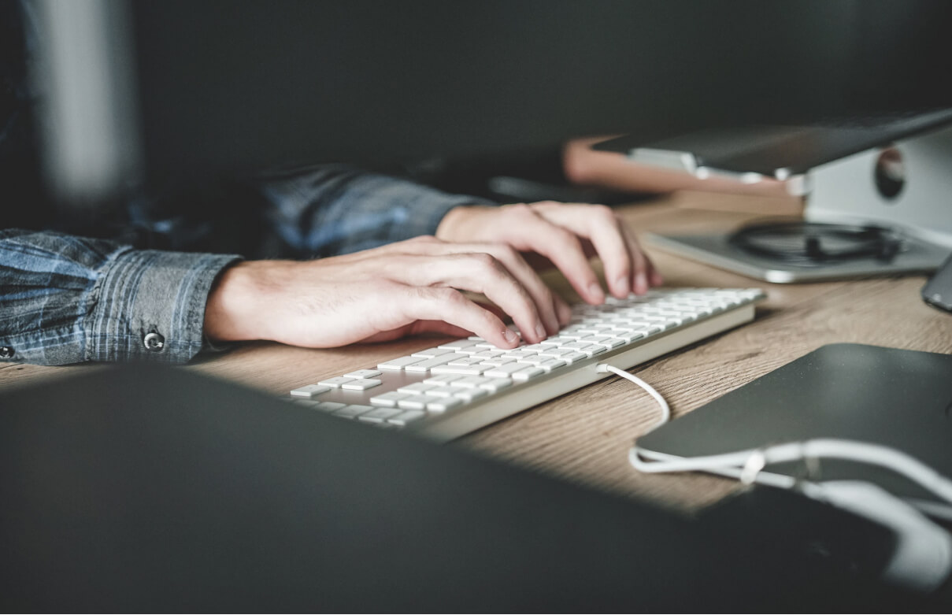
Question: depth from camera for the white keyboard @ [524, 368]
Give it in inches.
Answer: Its depth is about 23.9in.

